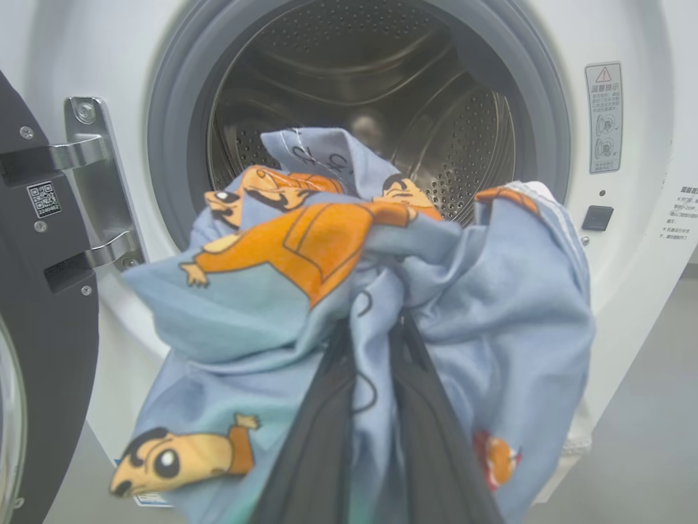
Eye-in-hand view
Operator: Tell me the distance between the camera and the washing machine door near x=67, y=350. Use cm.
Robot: 25.9
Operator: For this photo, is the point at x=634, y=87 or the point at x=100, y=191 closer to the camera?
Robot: point at x=634, y=87
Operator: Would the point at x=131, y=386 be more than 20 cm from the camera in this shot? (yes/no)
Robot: yes
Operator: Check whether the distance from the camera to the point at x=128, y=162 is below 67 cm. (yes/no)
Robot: yes
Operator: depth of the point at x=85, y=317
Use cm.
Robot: 27.1
